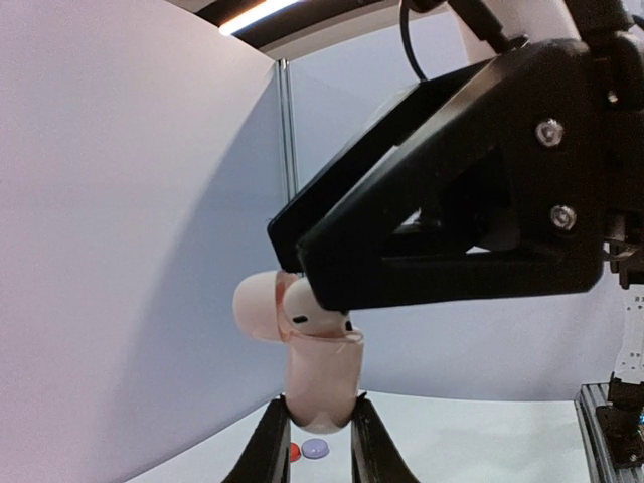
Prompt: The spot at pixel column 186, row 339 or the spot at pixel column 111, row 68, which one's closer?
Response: spot at pixel column 111, row 68

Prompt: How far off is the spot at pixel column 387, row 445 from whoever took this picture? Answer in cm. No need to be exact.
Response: 7

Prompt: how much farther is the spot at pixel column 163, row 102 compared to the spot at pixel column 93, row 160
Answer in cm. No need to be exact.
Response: 12

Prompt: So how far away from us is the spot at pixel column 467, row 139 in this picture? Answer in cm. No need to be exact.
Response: 6

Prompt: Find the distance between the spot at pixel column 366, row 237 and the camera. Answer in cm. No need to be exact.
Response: 7

